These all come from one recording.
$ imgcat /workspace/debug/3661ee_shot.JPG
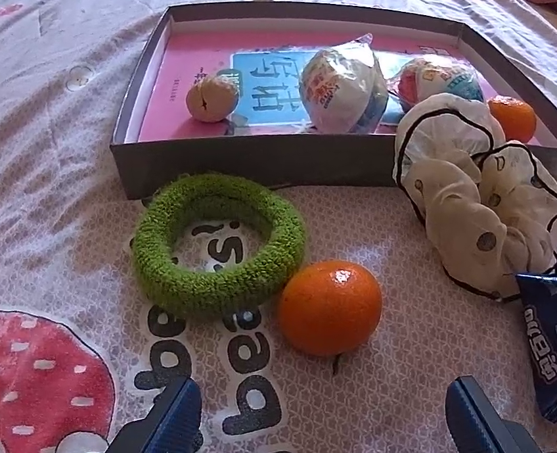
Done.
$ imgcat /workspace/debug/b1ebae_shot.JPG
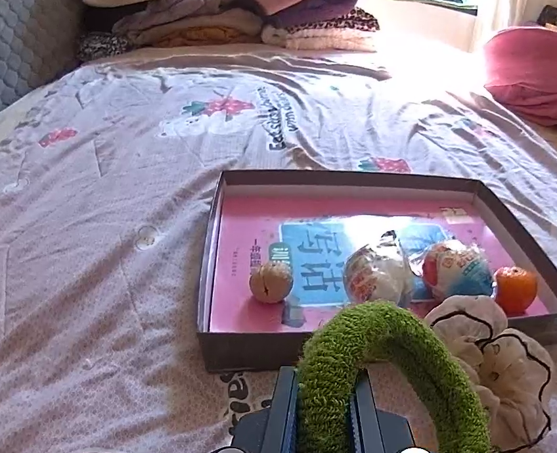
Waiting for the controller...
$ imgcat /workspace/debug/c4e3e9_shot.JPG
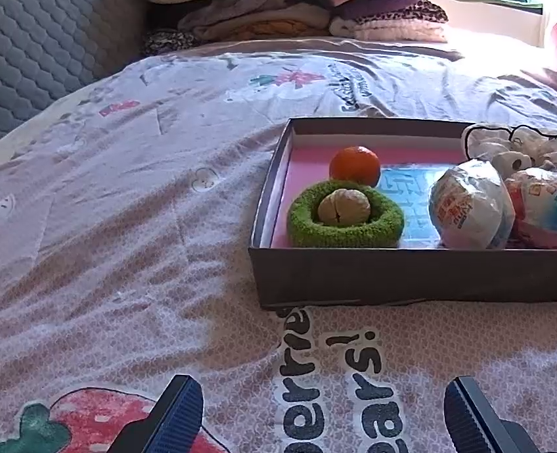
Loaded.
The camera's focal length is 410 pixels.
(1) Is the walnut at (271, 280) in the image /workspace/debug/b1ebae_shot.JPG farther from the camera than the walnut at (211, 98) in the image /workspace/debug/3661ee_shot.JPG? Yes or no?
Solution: yes
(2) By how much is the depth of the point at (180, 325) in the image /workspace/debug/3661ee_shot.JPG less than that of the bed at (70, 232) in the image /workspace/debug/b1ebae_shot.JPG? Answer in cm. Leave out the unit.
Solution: 21.2
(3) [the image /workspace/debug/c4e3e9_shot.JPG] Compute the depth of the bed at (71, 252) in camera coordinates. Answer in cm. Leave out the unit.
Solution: 26.2
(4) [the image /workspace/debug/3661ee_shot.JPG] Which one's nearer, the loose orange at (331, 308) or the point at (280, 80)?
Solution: loose orange at (331, 308)
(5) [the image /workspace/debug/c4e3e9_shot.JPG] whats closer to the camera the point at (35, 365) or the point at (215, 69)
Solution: point at (35, 365)
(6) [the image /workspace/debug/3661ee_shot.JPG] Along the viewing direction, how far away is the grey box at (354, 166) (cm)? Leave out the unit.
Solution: 20.9
